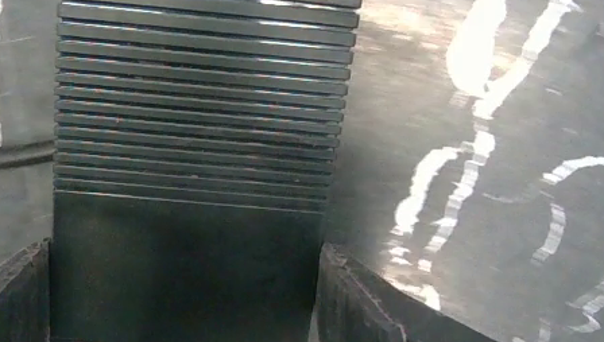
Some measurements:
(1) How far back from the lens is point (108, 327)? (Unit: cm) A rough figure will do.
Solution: Around 14 centimetres.
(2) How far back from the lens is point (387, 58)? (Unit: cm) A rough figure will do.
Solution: Around 16 centimetres.
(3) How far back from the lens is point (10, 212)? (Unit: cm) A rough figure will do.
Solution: Around 17 centimetres.
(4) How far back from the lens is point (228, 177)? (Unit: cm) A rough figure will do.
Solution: Around 13 centimetres.
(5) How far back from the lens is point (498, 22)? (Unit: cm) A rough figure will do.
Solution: Around 16 centimetres.
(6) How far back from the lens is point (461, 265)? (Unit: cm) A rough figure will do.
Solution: Around 17 centimetres.
